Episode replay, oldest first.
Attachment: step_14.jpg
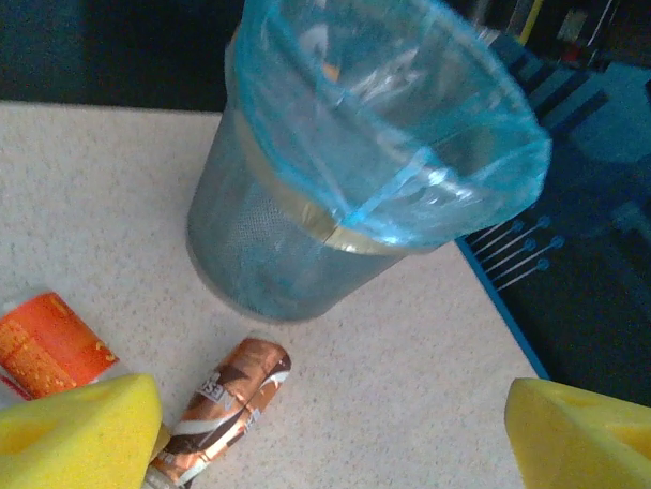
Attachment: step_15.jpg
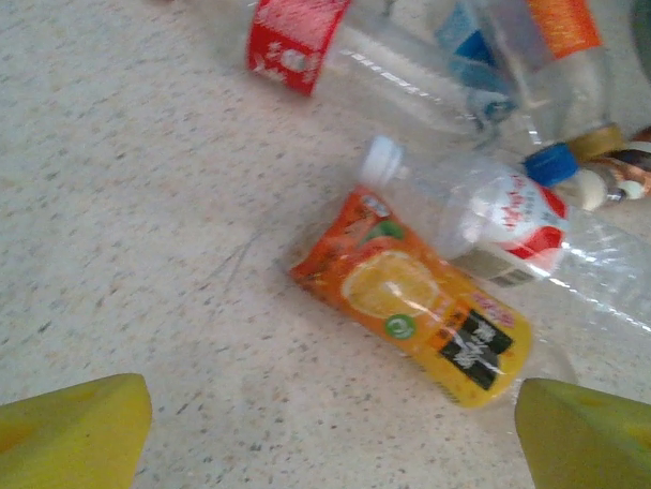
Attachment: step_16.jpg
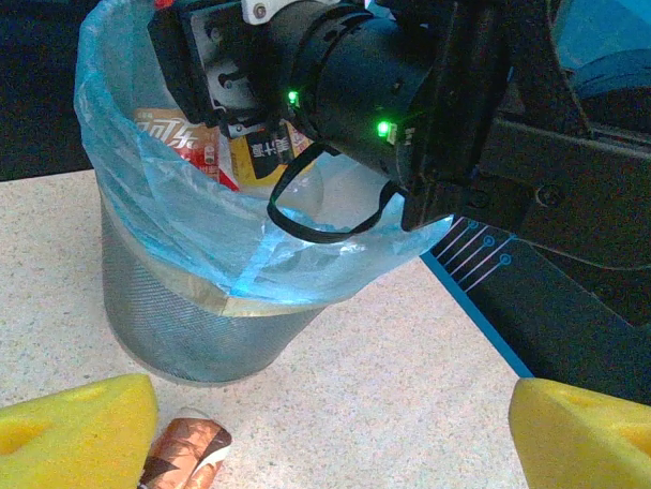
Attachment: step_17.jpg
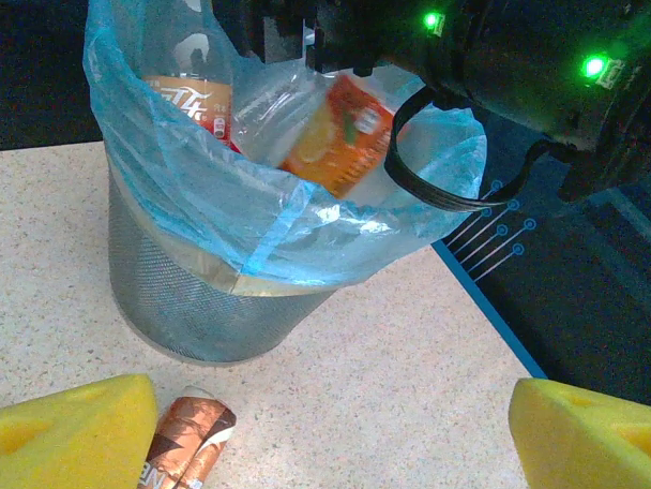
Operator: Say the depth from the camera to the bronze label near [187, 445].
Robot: 12.4 inches
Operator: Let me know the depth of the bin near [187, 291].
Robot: 11.7 inches
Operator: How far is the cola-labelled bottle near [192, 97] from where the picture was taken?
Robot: 10.8 inches
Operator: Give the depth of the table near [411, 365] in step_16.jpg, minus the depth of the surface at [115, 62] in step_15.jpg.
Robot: 11.9 inches
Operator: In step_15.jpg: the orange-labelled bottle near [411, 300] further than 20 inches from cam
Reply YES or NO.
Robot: NO
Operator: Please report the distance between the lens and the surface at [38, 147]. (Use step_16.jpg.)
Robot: 18.0 inches
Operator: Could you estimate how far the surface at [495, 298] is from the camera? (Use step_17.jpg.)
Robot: 26.4 inches
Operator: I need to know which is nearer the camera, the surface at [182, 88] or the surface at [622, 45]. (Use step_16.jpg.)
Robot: the surface at [182, 88]
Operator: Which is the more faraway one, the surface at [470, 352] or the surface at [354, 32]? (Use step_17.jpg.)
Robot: the surface at [470, 352]
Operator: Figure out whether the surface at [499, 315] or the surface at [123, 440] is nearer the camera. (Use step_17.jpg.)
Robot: the surface at [123, 440]
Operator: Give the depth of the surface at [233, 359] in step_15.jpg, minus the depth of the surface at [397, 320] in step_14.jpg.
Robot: -13.4 inches
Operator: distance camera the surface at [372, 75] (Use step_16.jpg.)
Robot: 5.6 inches
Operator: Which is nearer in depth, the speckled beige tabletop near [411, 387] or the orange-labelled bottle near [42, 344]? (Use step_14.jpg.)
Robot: the orange-labelled bottle
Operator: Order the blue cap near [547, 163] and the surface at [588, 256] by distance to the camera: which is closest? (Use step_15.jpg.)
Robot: the surface at [588, 256]
